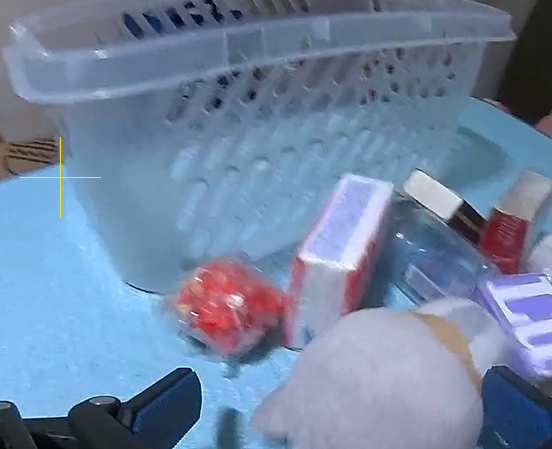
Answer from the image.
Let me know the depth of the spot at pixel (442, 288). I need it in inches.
~8.1 inches
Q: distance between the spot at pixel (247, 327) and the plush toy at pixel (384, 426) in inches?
~3.1 inches
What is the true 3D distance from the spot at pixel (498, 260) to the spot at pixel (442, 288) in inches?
~1.5 inches
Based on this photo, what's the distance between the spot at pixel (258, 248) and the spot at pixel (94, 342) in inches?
~3.8 inches
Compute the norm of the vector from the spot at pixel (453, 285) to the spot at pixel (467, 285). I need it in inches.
~0.3 inches
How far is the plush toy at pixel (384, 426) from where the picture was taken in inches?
~4.8 inches
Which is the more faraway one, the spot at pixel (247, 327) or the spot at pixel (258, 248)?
the spot at pixel (258, 248)
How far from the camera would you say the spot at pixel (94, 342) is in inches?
~8.2 inches
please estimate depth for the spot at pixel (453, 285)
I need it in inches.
~7.9 inches
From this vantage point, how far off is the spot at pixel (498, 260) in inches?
~8.5 inches
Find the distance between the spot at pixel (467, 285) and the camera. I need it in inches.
~7.7 inches
